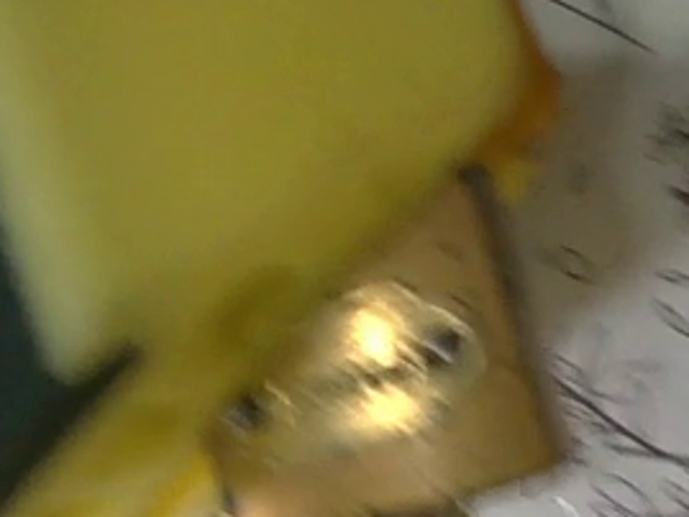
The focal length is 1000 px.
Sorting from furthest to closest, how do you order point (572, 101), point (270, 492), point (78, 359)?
point (572, 101) > point (270, 492) > point (78, 359)

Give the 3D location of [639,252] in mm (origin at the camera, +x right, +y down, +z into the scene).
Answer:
(32, -1, 105)

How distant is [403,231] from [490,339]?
11 millimetres

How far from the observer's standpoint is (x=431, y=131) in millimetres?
70

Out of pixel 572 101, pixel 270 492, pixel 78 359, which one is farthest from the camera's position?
pixel 572 101

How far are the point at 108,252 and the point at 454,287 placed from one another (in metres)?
0.027

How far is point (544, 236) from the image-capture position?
114 mm

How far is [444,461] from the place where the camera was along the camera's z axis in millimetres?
78

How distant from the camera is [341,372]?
0.264 feet

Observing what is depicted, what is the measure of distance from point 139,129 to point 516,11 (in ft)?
0.102

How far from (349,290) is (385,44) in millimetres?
20

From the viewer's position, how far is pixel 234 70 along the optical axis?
0.218 feet

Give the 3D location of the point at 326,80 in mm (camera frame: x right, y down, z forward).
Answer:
(-1, -12, 68)

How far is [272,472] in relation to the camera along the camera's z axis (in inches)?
3.28

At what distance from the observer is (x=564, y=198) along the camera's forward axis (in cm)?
11.2

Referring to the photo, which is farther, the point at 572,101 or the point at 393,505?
the point at 572,101

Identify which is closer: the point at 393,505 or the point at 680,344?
the point at 393,505

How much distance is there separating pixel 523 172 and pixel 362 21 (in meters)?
0.027

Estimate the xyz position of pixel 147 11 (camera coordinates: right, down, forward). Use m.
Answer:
(-0.012, -0.016, 0.066)

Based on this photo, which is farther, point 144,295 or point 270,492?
point 270,492

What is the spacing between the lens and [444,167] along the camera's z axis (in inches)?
2.94

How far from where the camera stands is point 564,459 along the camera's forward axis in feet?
0.256
